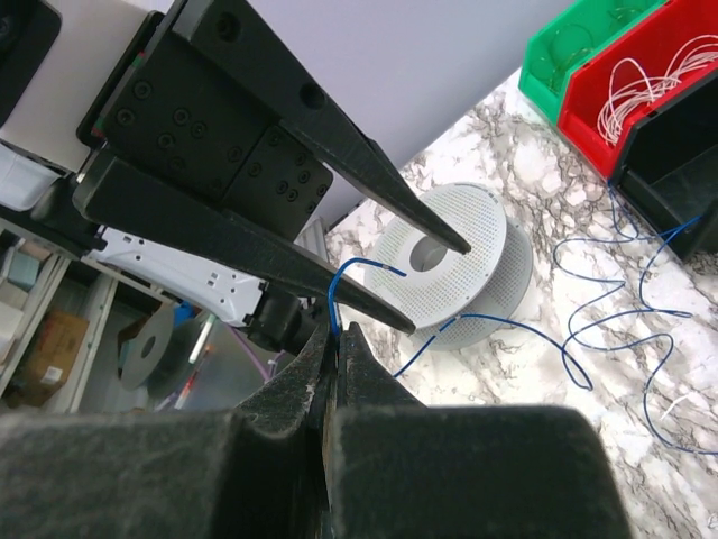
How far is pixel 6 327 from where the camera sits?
2.042 metres

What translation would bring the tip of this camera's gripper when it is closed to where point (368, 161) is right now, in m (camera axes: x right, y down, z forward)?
(0.008, -0.059, 0.005)

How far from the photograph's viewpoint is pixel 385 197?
0.158 m

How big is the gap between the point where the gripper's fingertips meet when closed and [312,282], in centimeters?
2.3

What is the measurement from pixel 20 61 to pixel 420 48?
0.673 meters

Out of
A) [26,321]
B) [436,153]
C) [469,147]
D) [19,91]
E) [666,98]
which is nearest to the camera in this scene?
[19,91]

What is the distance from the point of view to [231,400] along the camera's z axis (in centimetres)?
77.6

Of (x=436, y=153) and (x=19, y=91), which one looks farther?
(x=436, y=153)

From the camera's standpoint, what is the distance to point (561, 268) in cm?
46.9

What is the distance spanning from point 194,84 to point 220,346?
2.714 feet

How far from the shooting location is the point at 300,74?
0.143 metres

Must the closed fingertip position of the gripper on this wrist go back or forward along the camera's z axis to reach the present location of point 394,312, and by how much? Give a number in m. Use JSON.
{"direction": "forward", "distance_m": 0.023}

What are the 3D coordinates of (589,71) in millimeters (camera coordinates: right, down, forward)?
(250, -221, 478)

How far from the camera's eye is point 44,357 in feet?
7.018

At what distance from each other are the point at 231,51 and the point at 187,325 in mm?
980

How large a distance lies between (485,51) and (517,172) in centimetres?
26.5

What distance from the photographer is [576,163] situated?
1.718ft

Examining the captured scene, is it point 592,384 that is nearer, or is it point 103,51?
point 103,51

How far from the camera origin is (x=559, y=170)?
53.7cm

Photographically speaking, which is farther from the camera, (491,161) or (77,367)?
(77,367)

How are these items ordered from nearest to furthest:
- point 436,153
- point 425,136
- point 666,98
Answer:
1. point 666,98
2. point 436,153
3. point 425,136

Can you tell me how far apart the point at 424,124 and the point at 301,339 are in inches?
17.17

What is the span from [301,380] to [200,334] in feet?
3.128

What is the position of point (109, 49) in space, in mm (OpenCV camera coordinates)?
(-78, -69, 134)

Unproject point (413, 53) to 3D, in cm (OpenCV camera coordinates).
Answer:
(8.1, -35.0, 69.8)

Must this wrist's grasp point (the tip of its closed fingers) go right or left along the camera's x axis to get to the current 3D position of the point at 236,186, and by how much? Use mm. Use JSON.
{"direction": "left", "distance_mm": 40}

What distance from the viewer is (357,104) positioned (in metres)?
0.736
